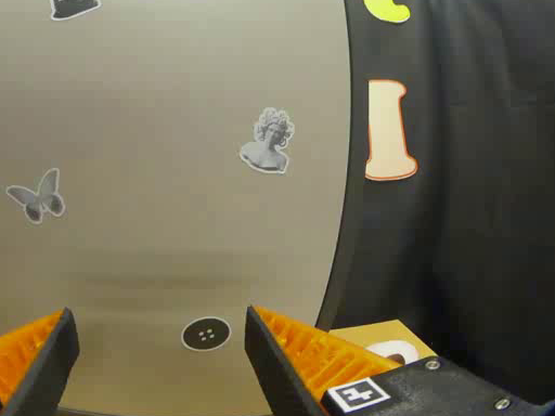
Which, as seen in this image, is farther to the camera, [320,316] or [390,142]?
[390,142]

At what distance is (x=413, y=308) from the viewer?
89.7cm

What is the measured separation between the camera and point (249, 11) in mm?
213

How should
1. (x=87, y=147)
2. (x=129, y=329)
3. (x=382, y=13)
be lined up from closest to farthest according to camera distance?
1. (x=87, y=147)
2. (x=129, y=329)
3. (x=382, y=13)

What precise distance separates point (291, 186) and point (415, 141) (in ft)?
2.270

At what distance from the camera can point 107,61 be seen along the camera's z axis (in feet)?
0.651

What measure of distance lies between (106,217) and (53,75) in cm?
12.7

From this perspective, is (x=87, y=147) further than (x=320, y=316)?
No

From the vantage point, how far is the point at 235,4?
210 mm

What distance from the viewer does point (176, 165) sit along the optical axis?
22.9 cm

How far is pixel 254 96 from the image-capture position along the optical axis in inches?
9.02

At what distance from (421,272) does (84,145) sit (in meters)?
0.912

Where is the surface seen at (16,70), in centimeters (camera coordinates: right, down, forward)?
(-18.5, -11.3, 18.1)

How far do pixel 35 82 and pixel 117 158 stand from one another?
92 mm

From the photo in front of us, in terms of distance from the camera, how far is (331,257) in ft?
0.896

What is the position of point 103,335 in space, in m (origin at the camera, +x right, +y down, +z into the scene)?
(-0.134, 0.129, 0.250)

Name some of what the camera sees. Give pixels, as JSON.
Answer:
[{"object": "white coaster", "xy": [401, 350]}]

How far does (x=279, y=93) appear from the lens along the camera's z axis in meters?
0.232
